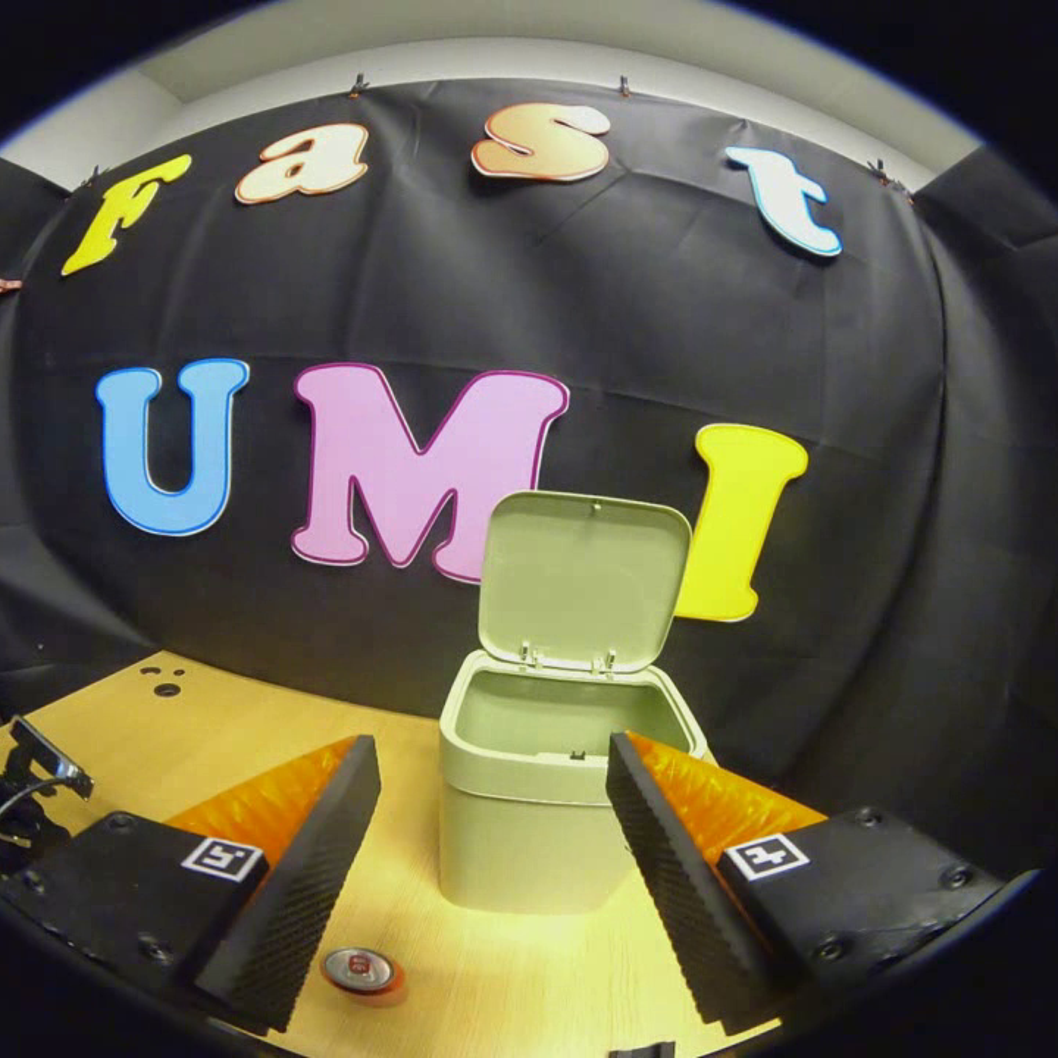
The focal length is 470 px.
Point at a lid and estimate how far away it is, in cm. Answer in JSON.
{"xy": [585, 553], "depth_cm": 42.9}
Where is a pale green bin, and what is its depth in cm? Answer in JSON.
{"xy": [559, 685], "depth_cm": 47.4}
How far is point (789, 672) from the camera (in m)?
0.610
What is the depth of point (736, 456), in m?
0.518
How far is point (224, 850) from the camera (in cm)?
6.3
